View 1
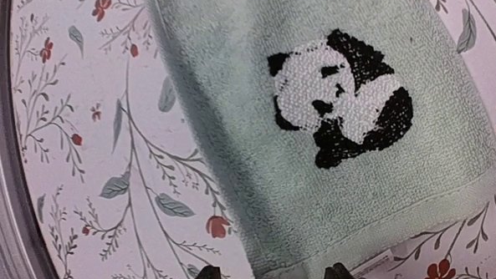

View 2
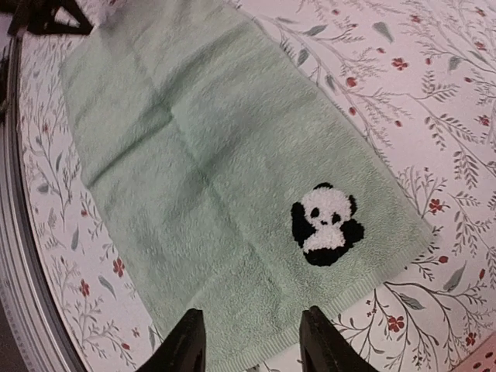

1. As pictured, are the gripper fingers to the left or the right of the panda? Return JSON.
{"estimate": "left"}
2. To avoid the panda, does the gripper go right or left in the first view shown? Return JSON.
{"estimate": "left"}
